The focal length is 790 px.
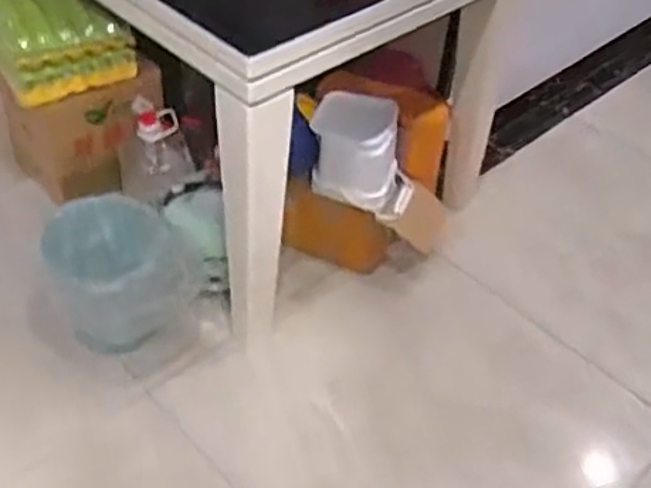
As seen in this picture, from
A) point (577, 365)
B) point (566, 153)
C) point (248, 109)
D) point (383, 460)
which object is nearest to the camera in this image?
point (248, 109)

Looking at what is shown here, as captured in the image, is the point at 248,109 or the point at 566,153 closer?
the point at 248,109

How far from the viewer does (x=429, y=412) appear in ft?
5.564

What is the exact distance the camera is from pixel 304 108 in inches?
72.63

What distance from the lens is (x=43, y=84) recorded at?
1782 millimetres

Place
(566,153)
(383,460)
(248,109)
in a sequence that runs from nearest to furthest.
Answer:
1. (248,109)
2. (383,460)
3. (566,153)

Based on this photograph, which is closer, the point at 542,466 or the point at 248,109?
the point at 248,109

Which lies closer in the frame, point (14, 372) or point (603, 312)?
point (14, 372)

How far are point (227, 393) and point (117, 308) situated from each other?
0.943 feet

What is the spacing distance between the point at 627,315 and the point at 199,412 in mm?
1017

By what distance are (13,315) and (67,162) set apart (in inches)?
16.11

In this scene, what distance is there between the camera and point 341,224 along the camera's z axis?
180.1 centimetres

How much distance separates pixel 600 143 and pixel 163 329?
1413 millimetres

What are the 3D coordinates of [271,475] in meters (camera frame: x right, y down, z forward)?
(-0.106, 0.447, 1.557)

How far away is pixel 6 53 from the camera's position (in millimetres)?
1805

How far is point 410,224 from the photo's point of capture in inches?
72.69

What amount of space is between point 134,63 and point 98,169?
1.085 feet

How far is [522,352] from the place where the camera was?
1.792 metres

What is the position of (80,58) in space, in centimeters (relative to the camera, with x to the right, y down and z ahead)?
(-56.7, -42.7, 179.0)

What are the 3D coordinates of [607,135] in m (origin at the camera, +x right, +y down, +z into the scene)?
(0.823, -0.319, 2.355)

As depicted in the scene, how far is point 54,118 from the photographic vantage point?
1.958m

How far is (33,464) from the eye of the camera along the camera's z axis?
1.442 metres

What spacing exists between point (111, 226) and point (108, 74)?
0.452 m
